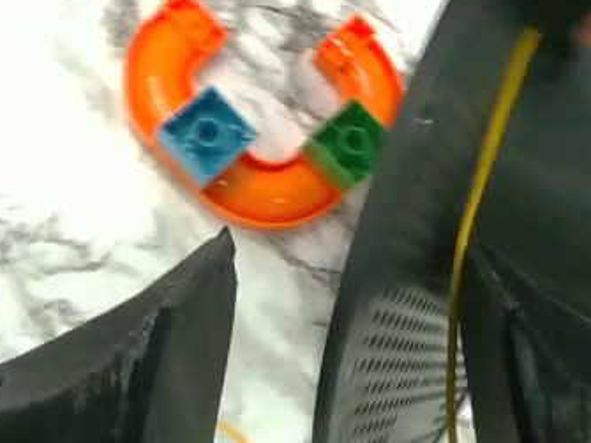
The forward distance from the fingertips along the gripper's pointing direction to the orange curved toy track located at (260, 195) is 12.1 centimeters.
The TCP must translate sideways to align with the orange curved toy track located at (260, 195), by 4.7 centimeters to the left.
